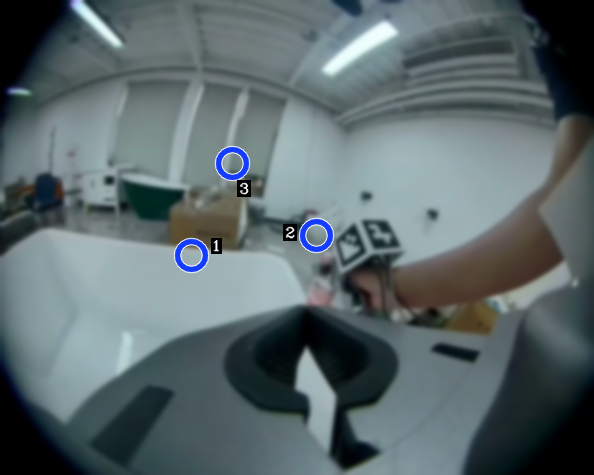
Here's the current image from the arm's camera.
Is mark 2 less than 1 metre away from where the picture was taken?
Nope.

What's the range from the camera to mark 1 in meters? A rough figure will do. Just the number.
0.5

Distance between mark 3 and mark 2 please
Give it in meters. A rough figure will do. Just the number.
2.2

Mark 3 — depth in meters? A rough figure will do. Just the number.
2.6

